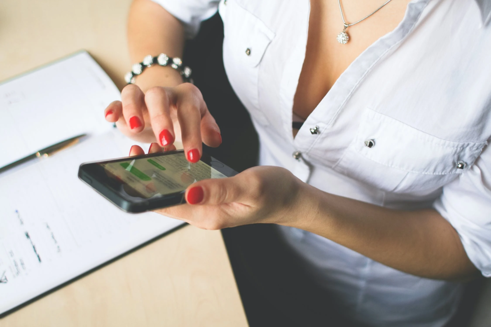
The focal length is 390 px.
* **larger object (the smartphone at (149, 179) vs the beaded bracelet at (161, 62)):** The smartphone
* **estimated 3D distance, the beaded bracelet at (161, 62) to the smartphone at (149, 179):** 0.20 metres
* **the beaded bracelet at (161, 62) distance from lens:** 0.42 metres
